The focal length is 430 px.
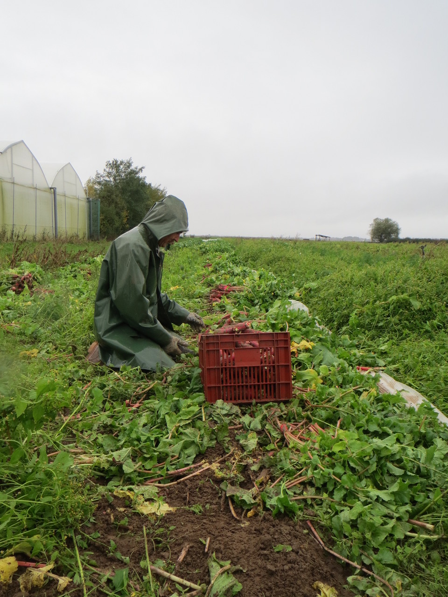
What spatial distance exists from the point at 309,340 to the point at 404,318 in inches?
89.9

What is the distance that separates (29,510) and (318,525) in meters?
1.30

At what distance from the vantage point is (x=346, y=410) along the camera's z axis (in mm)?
2803

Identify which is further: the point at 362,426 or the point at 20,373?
the point at 362,426

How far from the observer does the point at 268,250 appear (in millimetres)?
15430

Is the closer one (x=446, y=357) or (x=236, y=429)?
(x=236, y=429)

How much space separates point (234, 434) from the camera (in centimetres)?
280

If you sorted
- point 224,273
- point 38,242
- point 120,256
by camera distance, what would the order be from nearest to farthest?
point 120,256 → point 224,273 → point 38,242

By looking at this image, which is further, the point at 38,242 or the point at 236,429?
the point at 38,242

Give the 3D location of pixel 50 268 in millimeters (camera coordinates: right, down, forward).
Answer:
(-3956, -674, 9742)

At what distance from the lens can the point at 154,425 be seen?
112 inches

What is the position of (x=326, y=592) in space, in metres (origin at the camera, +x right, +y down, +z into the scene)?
(0.41, 1.16, 1.69)

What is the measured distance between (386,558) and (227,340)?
1562 millimetres

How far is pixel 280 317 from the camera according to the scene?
4281 millimetres

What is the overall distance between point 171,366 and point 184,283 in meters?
4.47

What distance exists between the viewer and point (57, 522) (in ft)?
5.92

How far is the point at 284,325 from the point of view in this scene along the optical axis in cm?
419

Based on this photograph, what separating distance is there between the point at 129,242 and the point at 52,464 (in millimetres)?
2090

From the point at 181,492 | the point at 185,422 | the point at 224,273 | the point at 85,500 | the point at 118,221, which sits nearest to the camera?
the point at 85,500

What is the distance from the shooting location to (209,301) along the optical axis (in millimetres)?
6605

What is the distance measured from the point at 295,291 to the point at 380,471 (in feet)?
14.7

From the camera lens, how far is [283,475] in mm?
2309

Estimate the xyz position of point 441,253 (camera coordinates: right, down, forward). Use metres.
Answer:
(5.25, -1.10, 10.34)
